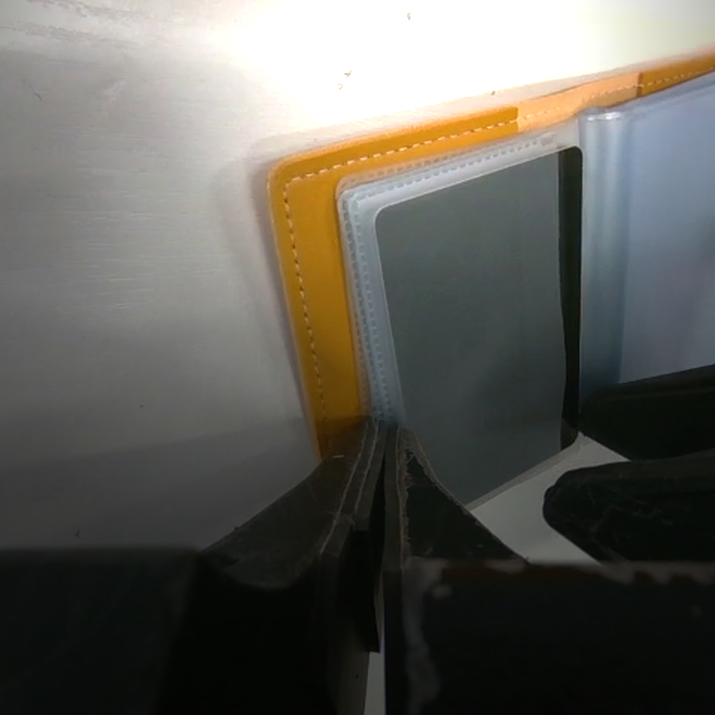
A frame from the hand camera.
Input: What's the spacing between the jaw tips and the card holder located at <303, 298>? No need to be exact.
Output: 4 cm
